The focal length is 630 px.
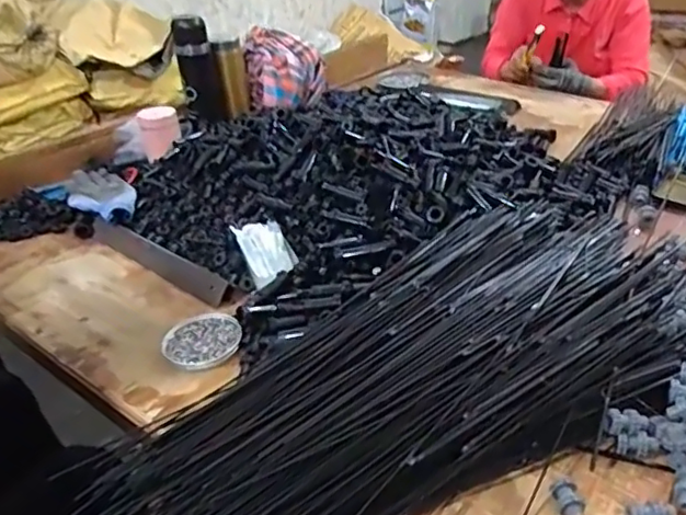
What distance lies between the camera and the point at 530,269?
0.692m

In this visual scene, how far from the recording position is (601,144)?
1.030 m

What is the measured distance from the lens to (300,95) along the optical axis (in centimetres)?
131.4

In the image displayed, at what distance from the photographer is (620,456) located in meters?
0.553

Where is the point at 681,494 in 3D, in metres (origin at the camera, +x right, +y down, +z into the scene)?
(0.285, 0.200, 0.496)

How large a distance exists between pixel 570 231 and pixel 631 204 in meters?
0.259

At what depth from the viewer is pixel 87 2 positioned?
7.351 ft

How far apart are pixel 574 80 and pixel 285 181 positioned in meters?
0.858

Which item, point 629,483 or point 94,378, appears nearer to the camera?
point 629,483

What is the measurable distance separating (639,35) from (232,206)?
3.886ft

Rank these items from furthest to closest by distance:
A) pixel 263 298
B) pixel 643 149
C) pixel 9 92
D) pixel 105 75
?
1. pixel 105 75
2. pixel 9 92
3. pixel 643 149
4. pixel 263 298

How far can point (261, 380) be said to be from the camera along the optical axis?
643 mm

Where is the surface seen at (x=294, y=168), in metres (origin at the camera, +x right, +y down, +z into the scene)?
(-0.071, -0.133, 0.963)

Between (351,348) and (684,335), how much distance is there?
13.25 inches

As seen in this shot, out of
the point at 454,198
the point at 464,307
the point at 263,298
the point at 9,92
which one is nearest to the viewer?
the point at 464,307

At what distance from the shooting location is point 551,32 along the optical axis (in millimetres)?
1581

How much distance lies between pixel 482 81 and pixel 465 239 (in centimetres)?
83.7

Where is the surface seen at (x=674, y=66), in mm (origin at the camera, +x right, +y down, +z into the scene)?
(1124, -646, 2061)

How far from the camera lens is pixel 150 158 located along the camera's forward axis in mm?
1153

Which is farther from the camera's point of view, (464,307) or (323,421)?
(464,307)

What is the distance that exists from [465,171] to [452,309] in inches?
14.41

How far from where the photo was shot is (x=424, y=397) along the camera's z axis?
56.5cm

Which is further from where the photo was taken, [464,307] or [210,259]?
[210,259]
